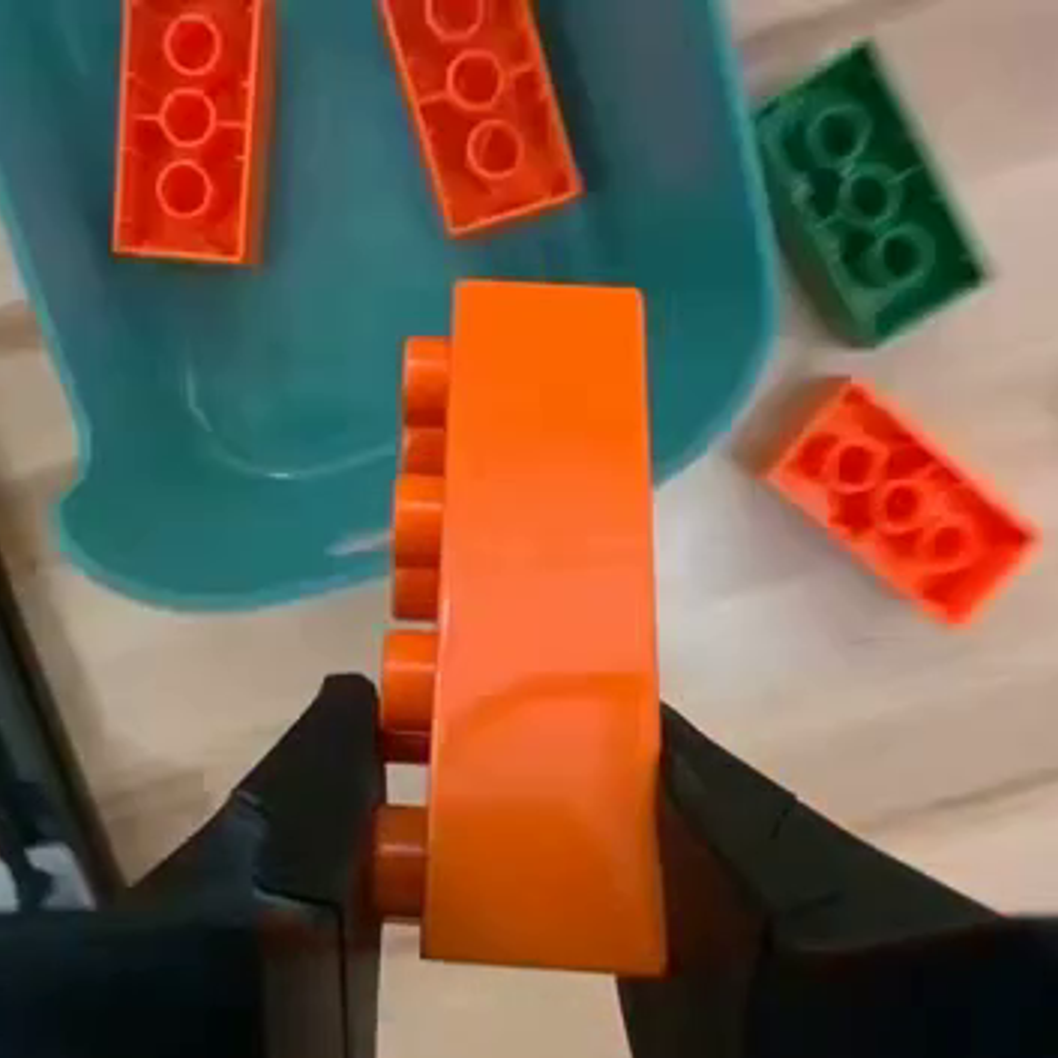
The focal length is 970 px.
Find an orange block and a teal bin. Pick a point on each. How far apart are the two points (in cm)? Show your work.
Orange block: pixel (543, 600), depth ~ 9.1 cm
Teal bin: pixel (334, 478), depth ~ 25.4 cm
Gap in the image plane ~ 3.9 cm
Depth gap = 25.4 - 9.1 = 16.3 cm
Distance = sqrt(gap in the image plane**2 + depth gap**2) = sqrt(3.9**2 + 16.3**2) = 16.8 cm
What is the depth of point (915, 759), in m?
0.273
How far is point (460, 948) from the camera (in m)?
0.081
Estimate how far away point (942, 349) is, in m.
0.254
